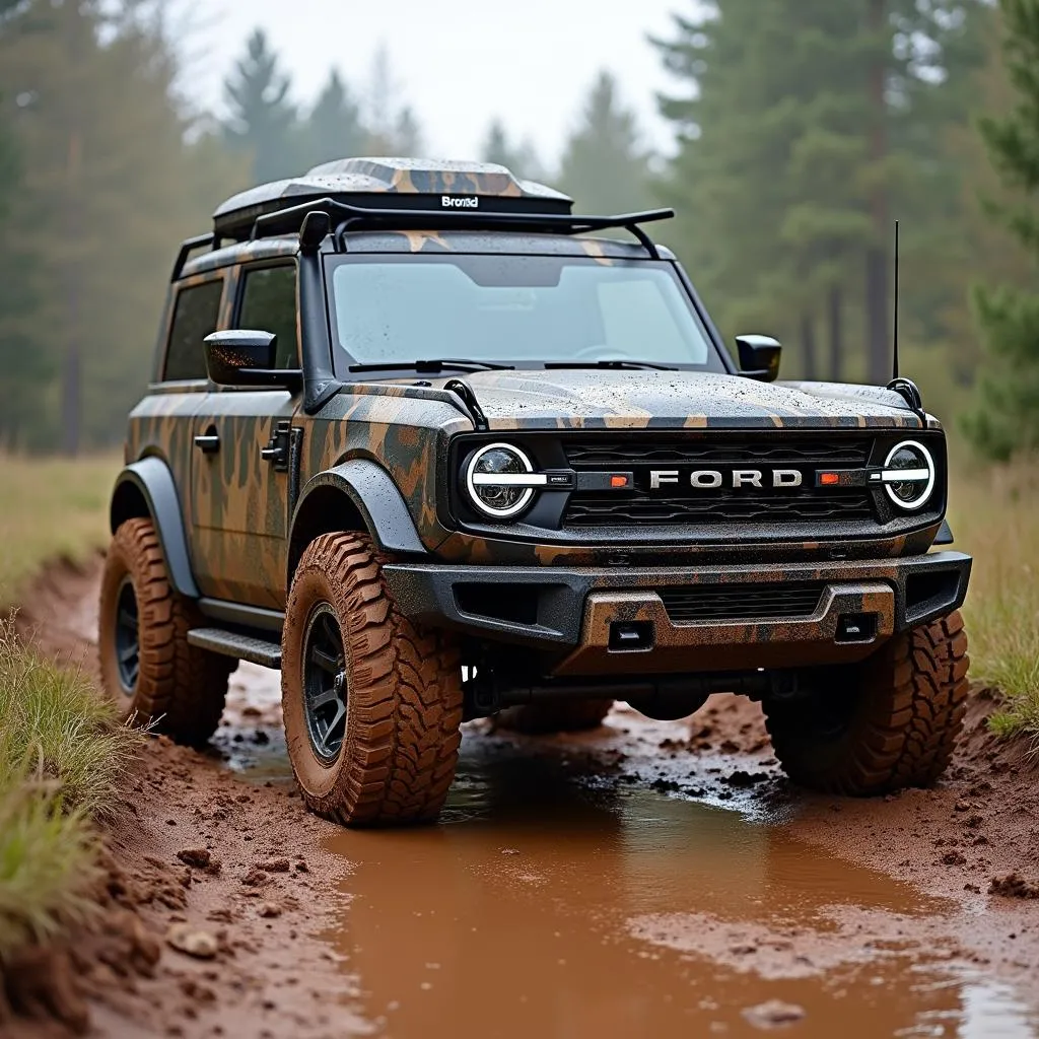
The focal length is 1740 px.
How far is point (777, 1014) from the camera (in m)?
3.924
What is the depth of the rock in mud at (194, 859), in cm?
529.3
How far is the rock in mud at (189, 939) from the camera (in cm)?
422.3
